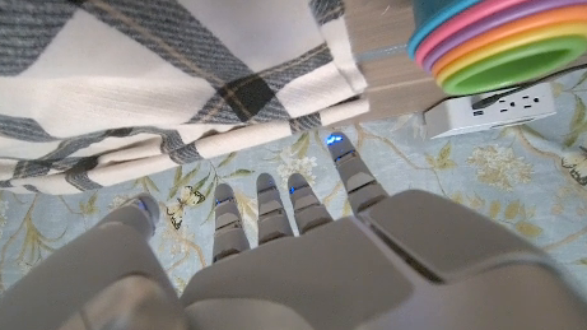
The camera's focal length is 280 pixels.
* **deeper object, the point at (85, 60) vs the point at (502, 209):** the point at (502, 209)
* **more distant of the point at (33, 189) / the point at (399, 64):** the point at (33, 189)
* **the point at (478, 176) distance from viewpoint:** 53.6 cm
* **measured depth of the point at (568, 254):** 51.9 cm
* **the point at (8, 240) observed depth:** 52.6 cm
